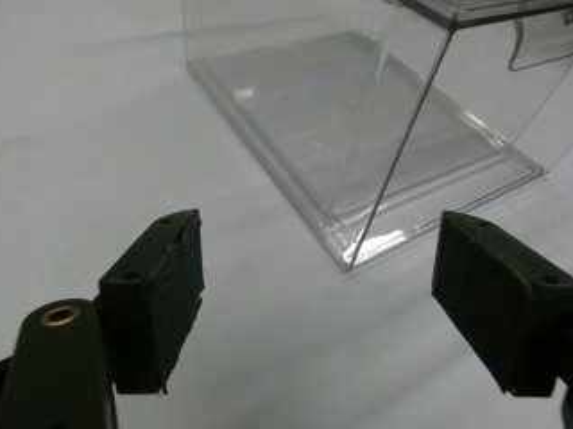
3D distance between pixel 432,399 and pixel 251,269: 8.8 centimetres
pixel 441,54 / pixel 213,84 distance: 17.9 centimetres
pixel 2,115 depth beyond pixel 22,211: 4.0 centimetres
